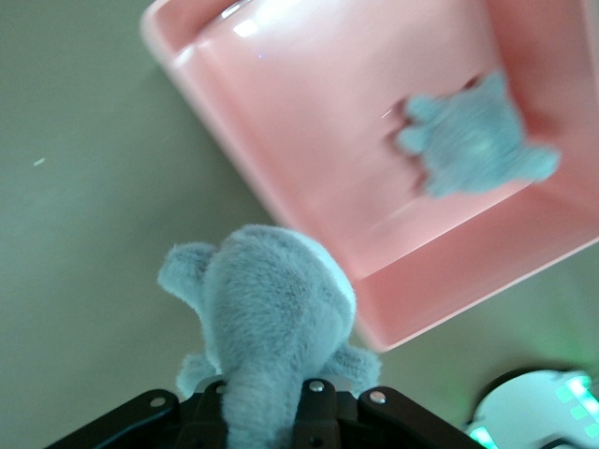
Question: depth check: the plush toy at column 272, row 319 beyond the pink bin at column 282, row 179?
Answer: No

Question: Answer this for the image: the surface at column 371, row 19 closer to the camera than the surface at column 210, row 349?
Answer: No

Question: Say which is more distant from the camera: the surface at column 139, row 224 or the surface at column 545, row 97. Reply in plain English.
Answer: My answer is the surface at column 139, row 224.

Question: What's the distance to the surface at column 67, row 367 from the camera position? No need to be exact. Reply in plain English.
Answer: Looks like 43 cm.

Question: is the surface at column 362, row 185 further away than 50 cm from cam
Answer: No

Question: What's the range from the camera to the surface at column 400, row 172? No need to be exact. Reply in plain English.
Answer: It's about 36 cm away.

